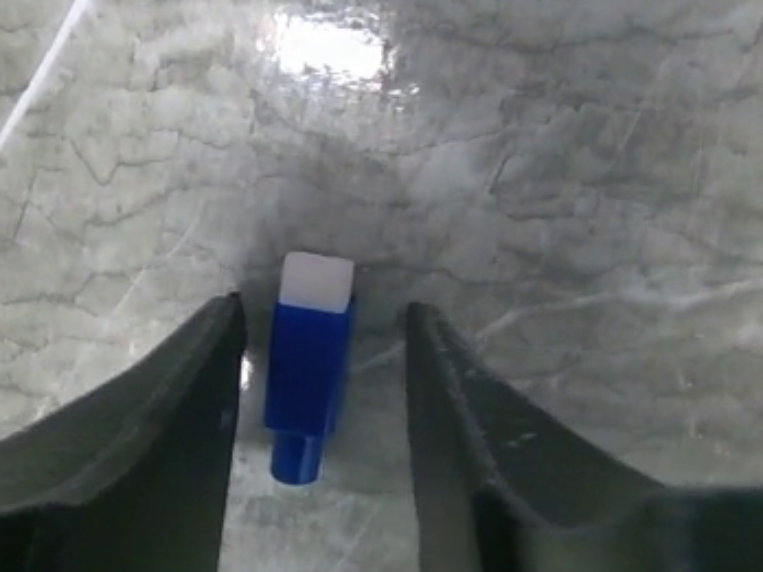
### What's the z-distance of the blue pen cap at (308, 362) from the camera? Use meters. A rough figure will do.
0.15m

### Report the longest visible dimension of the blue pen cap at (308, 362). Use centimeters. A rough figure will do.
4cm

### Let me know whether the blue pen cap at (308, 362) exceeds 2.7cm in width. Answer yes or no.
no

